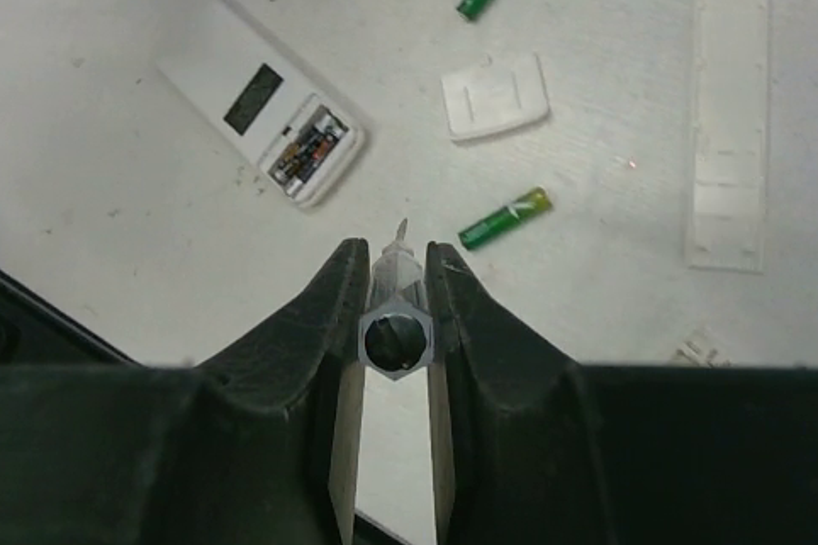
Let's figure out how wide the remote is. [cm] Leave out the unit.
=> 5.2
Find the depth of the inner battery. [cm] Leave out the unit.
=> 33.7
what is distance between the rod at pixel (x=391, y=337) and the inner battery at pixel (x=309, y=146)
[cm] Leave out the unit.
=> 23.8
